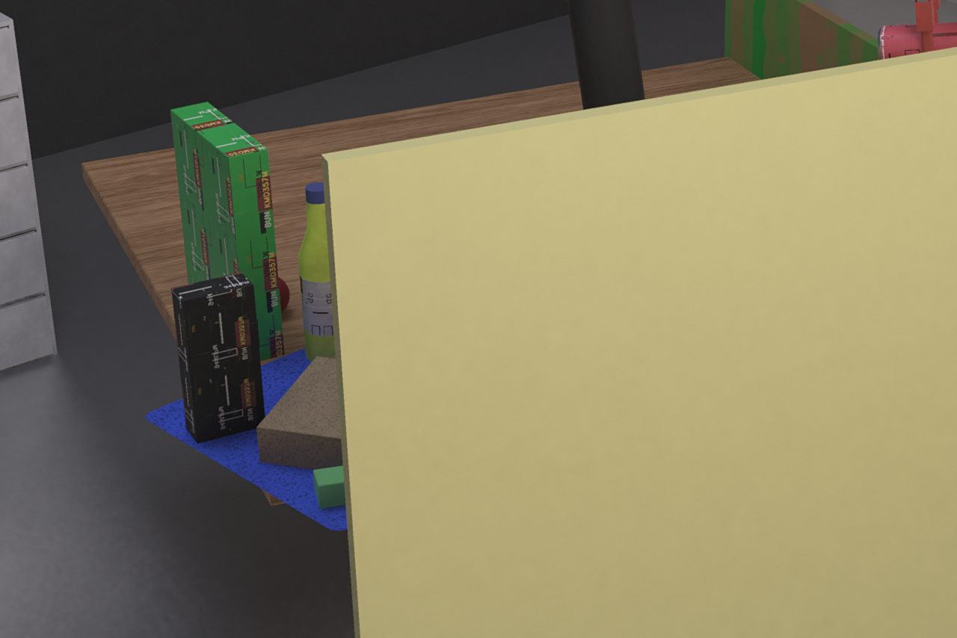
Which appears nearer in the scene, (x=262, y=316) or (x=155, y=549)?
(x=262, y=316)

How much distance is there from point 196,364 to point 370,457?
521 millimetres

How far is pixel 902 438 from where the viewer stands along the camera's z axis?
7.577 ft

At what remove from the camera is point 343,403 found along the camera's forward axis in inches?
80.62

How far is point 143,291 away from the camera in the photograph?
181.77 inches

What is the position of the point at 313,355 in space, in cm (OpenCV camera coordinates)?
(-20.9, 4.6, 276.0)

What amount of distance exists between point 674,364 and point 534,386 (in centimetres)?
14.9

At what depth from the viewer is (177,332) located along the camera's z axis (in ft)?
8.374

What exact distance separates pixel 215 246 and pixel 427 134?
767 mm

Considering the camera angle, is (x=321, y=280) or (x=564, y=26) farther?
(x=564, y=26)

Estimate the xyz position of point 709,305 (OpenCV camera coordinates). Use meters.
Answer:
(0.229, -0.014, 2.149)

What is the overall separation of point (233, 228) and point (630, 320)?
73.0cm

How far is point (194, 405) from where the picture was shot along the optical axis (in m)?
2.562

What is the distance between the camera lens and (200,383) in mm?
2555

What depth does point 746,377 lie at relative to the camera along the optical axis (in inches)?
86.69

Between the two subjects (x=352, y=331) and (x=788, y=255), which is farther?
(x=788, y=255)

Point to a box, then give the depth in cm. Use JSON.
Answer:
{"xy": [219, 356], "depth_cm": 255.1}

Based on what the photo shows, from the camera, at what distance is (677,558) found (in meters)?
2.266
